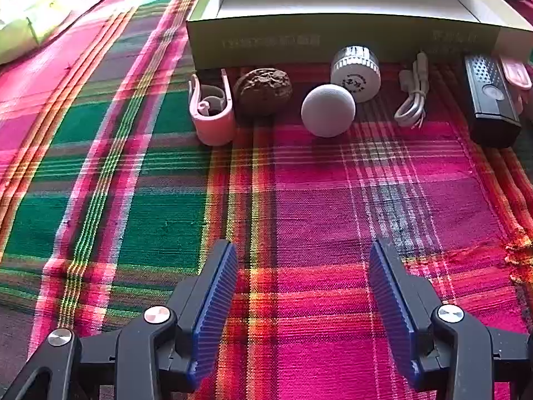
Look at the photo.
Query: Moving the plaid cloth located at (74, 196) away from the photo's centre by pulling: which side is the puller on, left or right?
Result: left
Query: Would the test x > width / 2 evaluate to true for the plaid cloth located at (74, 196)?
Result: no
